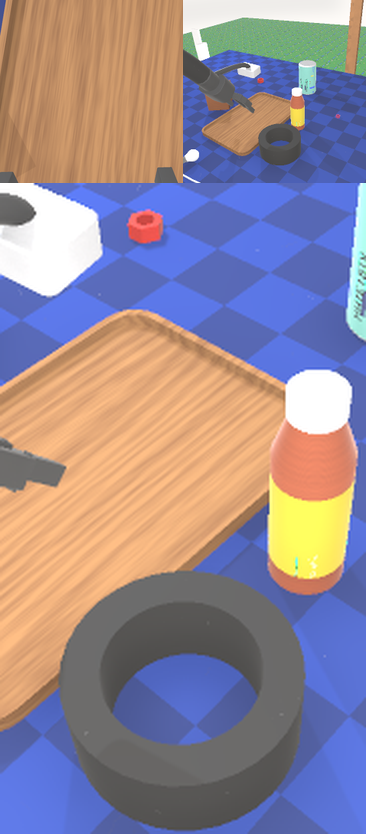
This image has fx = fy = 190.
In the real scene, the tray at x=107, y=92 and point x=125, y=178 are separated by 2.9 inches, point to point.
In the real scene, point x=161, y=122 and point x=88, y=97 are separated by 2.6 inches, point to point.
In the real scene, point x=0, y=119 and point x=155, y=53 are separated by 5.8 inches, point to point.
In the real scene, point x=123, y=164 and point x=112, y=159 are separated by 0.4 inches, point to point.
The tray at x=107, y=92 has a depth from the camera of 6.5 inches.
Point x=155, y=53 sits 6.4 inches from the camera.
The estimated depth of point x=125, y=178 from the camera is 6.3 inches.
